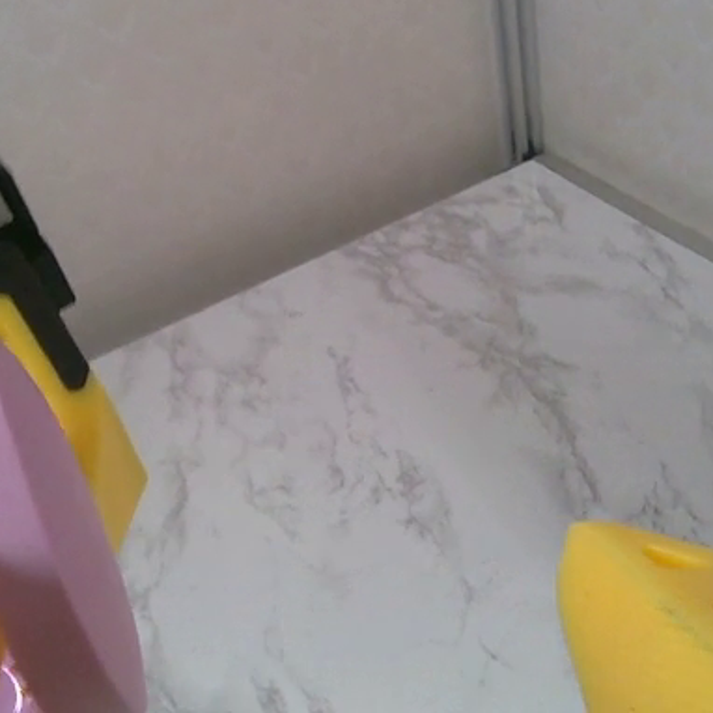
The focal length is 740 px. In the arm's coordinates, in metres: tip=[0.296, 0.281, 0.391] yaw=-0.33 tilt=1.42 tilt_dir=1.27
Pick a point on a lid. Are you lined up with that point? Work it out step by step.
Lid: at (32, 527)
Where the gripper would land if lowered straight down: below the image
Offset right in the image ~ -0.026 m
Offset up in the image ~ -0.005 m, ignoring height (the point only appears above the landing spot because of the viewpoint)
Image right, in the arm's axes = (cos(yaw), sin(yaw)) = (cos(-0.33), sin(-0.33)) = (0.946, -0.324)
Image up, in the arm's axes = (-sin(yaw), cos(yaw)) = (0.324, 0.946)
Move = offset right * image right + offset up * image up = -0.026 * (0.946, -0.324) + (-0.005) * (0.324, 0.946) = (-0.026, 0.004) m
New position = tip + move = (0.296, 0.281) + (-0.026, 0.004) = (0.270, 0.285) m
Length of the move = sqrt((-0.026)**2 + 0.004**2) = 0.026 m
Lined up (within 0.02 m)? 0.026 >= 0.02, so no
